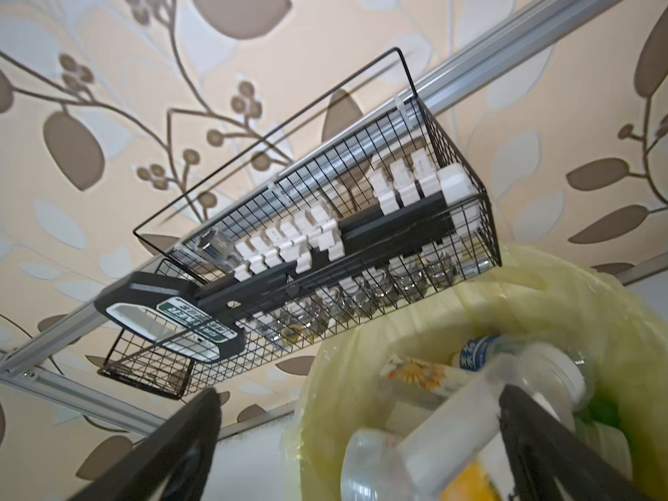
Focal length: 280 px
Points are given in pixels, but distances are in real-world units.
The distance of the point at x=451, y=339 from the point at x=559, y=48 is about 32.8 centimetres.
distance from the point at x=101, y=152 to the point at x=565, y=320 is roughly 51.9 centimetres
The vector from the point at x=428, y=59 to the point at x=656, y=119 has a length of 29.4 centimetres.
The point at x=451, y=339 sits 35.6 centimetres from the camera.
The depth at the point at x=565, y=320 is 23.8 centimetres.
